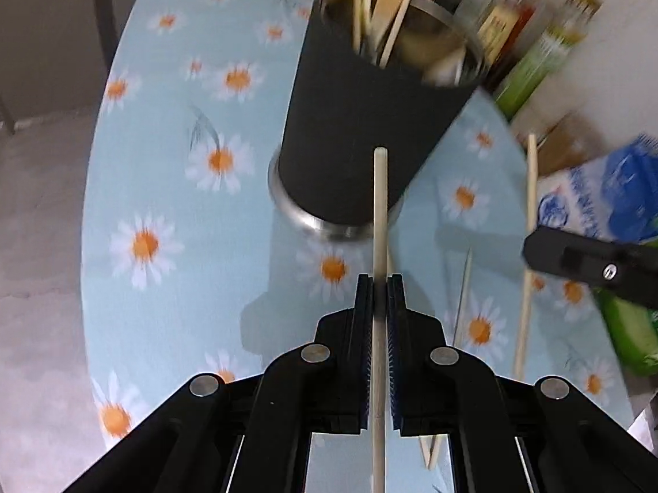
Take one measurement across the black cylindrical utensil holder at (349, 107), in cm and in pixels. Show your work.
Actual size ≈ 15.8 cm
Edge pixels: (345, 236), (399, 36)
Size in the image = √((399 − 345)² + (236 − 36)²) = 207 px
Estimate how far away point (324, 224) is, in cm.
27.3
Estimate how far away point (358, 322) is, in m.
0.094
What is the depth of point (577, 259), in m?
0.132
